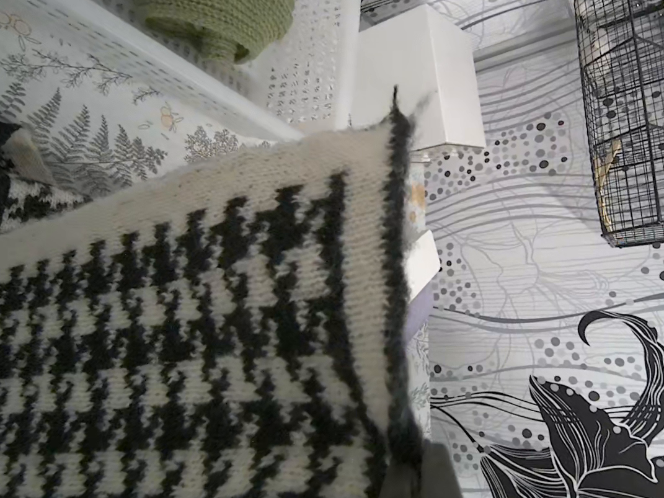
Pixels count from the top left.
**Question:** Check: the surface at (462, 393) nearer than 100 centimeters to camera?
Options: No | Yes
**Answer:** Yes

**Question:** What is the distance between the camera and the surface at (598, 59)?
Options: 127.3 centimeters | 29.6 centimeters | 61.4 centimeters
**Answer:** 61.4 centimeters

**Question:** I need the actual distance from the surface at (341, 109) to the surface at (302, 84), not the on-screen one.
Options: 5.5 centimeters | 3.5 centimeters
**Answer:** 5.5 centimeters

**Question:** How far is the surface at (341, 109) from me, looking through this camera?
Options: 43.8 centimeters | 74.0 centimeters | 125.0 centimeters
**Answer:** 43.8 centimeters

